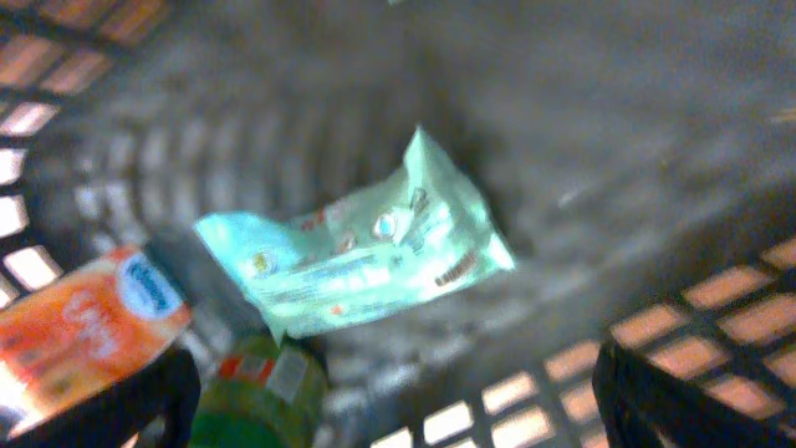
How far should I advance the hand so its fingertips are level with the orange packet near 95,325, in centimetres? 6.8 cm
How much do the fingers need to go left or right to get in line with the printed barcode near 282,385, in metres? 0.054 m to the left
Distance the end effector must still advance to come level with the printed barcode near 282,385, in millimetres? 65 mm
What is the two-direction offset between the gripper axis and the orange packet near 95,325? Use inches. 5.3 in to the left, 1.8 in down
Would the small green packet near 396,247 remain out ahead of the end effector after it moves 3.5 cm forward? yep
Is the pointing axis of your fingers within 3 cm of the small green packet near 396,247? yep
